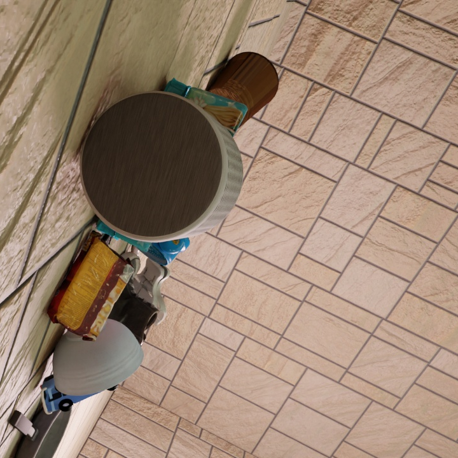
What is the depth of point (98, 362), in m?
0.888
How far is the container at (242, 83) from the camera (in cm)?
126.7
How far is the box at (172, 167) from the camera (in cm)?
77.6
